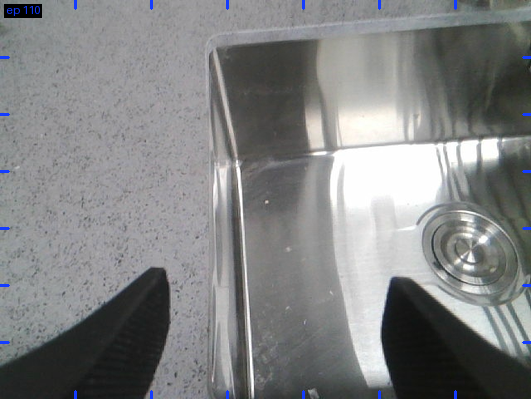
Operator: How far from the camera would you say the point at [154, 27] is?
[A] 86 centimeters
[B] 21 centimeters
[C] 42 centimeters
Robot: C
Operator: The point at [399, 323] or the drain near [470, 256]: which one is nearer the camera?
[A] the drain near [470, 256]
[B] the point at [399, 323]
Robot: B
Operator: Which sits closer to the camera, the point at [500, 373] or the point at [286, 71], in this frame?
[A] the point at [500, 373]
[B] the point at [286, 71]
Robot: A
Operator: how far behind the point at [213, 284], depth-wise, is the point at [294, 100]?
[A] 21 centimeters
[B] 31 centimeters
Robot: A
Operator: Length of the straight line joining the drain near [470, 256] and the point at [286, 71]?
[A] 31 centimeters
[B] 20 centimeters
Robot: A
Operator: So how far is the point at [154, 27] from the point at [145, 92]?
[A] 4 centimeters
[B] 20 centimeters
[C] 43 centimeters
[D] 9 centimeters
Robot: D
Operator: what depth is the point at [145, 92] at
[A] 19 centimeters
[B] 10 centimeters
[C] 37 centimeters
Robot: C
